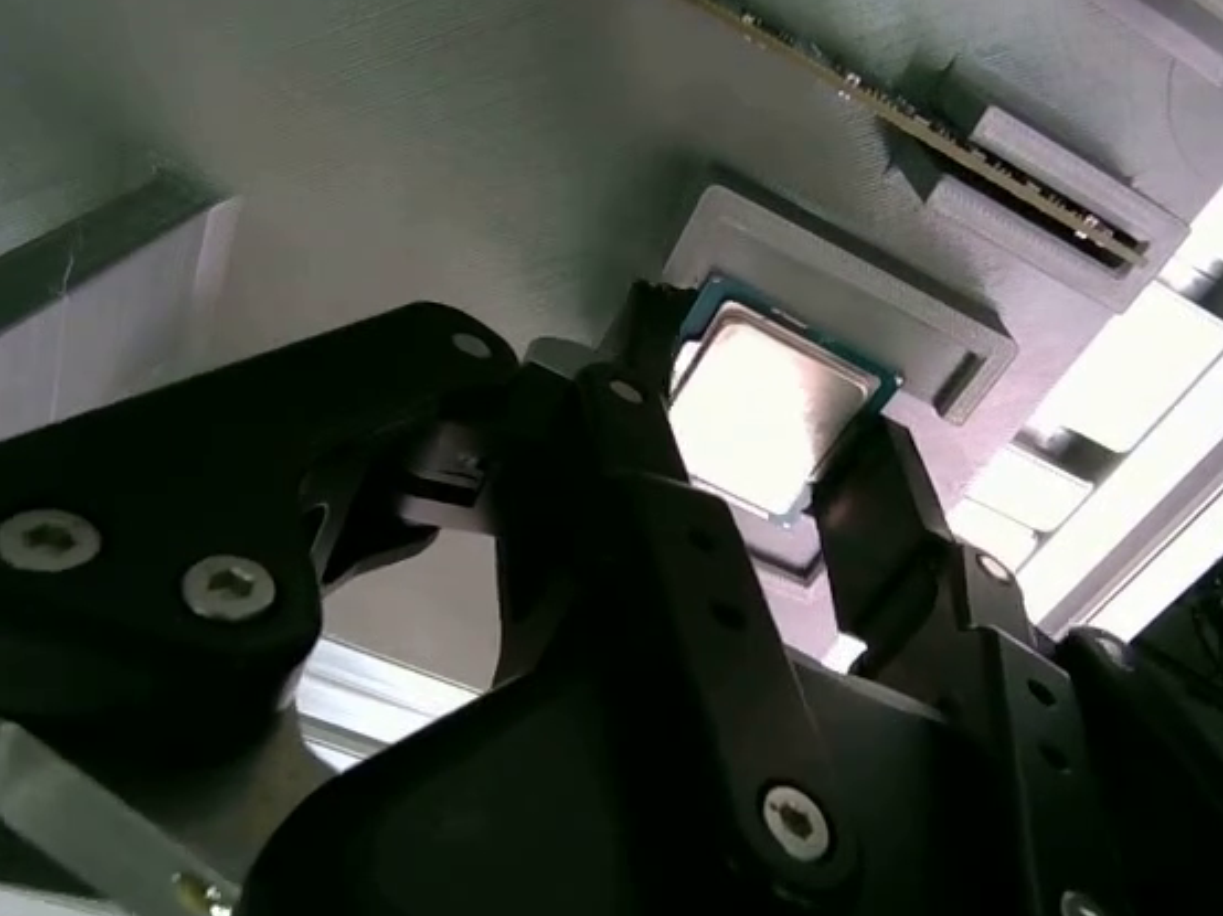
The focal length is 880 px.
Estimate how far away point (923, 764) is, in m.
0.09
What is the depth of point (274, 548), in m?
0.07
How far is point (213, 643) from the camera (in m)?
0.06
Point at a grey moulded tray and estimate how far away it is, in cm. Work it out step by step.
Position in the image: (945, 343)
Edge pixels: (687, 222), (998, 375)
Span in the image = sqrt((998 - 687)**2 + (375 - 222)**2) = 347 px
True span ~ 5.8 cm
Distance = focal length * true span / span in the image = 880 * 5.8 / 347 = 14.7 cm
